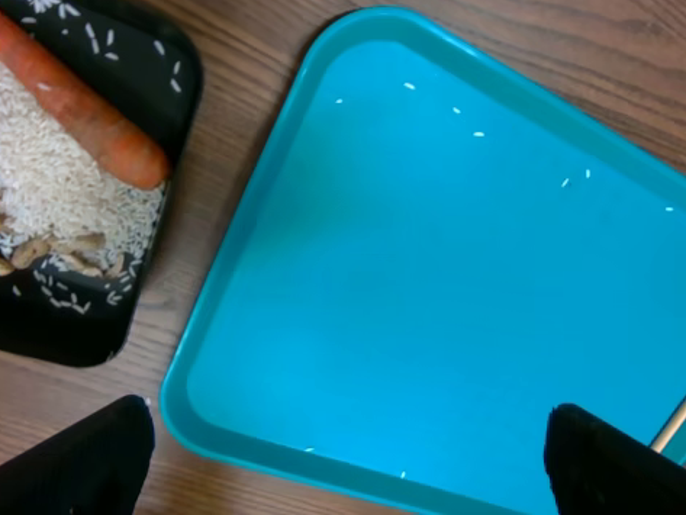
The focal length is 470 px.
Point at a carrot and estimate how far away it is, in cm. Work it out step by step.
Location: (128, 154)
Opposite edges: (38, 102), (67, 69)
Size in pixels = √((67 - 38)² + (102 - 69)²) = 44 px
Actual size ≈ 2.1 cm
Depth = focal length × actual size / size in pixels = 470 × 2.1 / 44 = 22.4 cm
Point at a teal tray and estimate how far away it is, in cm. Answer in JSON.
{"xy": [480, 270], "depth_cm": 31.7}
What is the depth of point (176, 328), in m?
0.298
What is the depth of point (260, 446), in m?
0.334
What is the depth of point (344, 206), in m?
0.288
